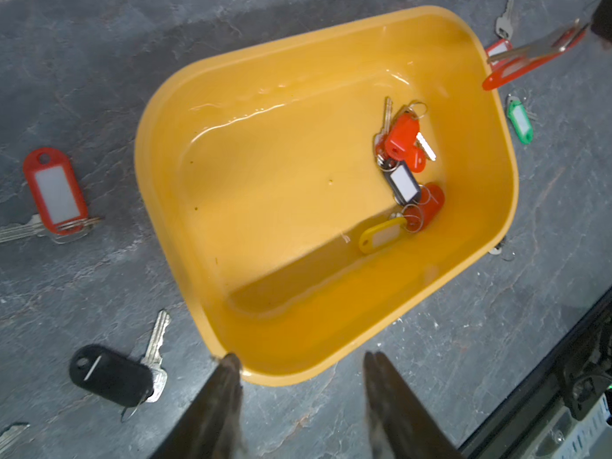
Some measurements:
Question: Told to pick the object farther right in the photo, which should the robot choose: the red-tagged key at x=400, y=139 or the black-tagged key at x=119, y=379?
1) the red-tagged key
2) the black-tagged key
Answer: 1

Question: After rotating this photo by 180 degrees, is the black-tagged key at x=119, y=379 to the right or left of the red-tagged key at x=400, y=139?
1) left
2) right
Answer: 2

